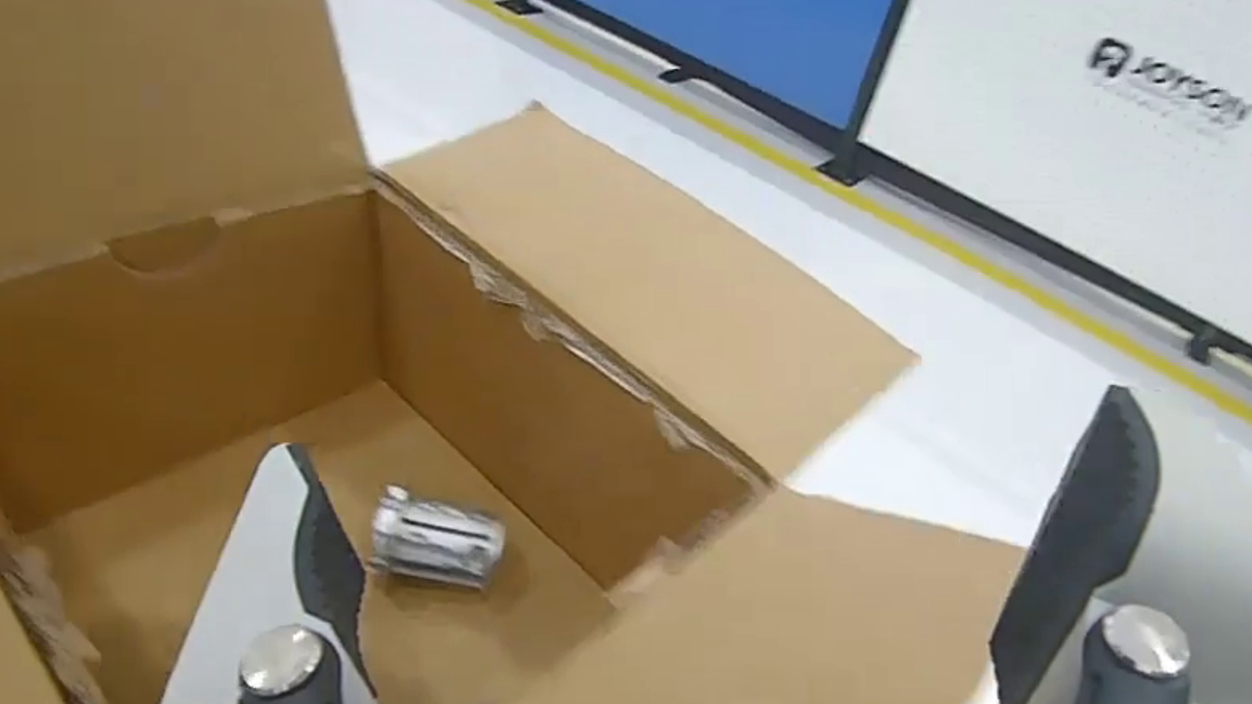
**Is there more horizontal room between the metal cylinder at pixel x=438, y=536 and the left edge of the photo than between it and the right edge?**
No.

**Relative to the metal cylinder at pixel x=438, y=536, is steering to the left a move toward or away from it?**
Toward.

